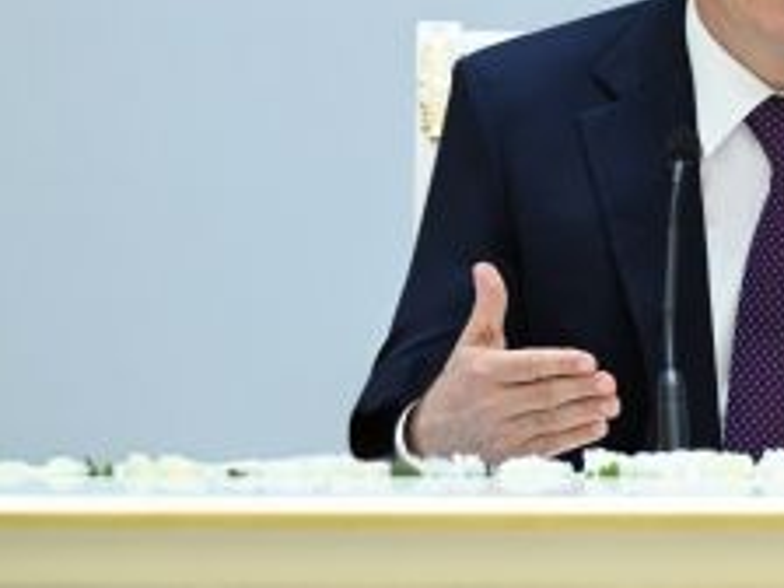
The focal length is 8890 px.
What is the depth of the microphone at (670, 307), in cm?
566.1
